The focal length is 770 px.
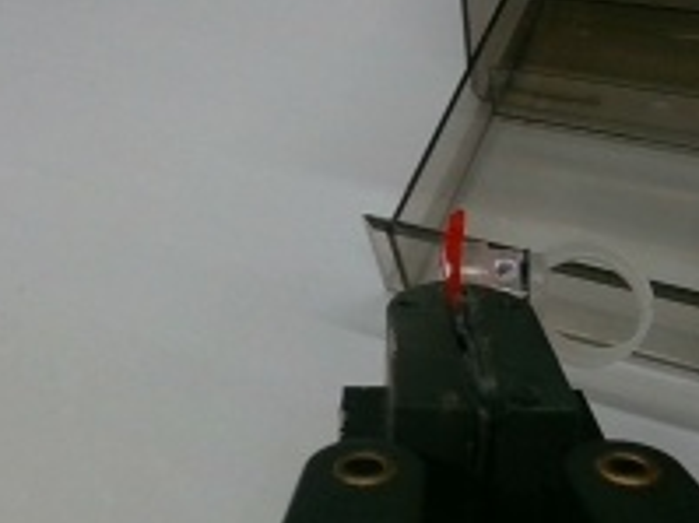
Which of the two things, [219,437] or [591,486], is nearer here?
[591,486]

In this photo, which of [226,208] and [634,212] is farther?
[226,208]

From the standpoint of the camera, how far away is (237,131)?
24.9cm

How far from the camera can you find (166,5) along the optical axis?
0.30 m

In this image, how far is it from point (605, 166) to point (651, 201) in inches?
0.67

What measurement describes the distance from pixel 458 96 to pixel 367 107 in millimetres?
55

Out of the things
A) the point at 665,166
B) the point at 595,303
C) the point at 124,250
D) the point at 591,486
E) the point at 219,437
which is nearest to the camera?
the point at 591,486

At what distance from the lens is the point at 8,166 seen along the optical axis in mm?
262

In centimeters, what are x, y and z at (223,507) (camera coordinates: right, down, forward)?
(-2.8, 5.5, 17.0)

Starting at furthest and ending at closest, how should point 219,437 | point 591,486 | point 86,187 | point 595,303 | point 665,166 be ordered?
point 86,187 → point 665,166 → point 219,437 → point 595,303 → point 591,486

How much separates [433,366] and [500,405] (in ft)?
0.04

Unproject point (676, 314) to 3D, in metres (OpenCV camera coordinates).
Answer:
(0.066, 0.011, 0.149)

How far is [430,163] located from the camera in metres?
0.18

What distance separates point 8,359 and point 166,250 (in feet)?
0.17

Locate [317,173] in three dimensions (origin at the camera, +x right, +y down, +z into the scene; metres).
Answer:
(-0.009, -0.026, 0.230)

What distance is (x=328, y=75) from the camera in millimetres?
258

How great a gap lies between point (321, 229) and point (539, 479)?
150 mm

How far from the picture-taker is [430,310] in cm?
9.5

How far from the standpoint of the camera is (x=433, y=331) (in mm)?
90

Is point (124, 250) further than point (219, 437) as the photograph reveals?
Yes

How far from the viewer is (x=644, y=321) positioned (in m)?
0.15

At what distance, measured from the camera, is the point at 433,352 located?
3.35 inches
